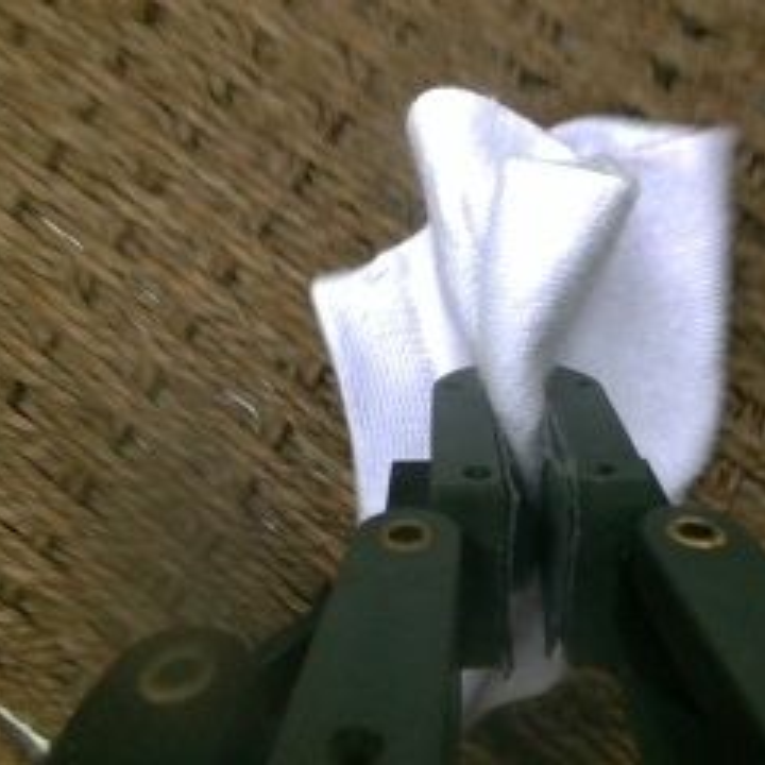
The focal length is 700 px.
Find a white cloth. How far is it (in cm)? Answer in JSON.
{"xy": [562, 269], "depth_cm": 9.6}
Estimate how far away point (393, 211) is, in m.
0.137
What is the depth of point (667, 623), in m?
0.063
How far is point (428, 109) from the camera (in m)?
0.114
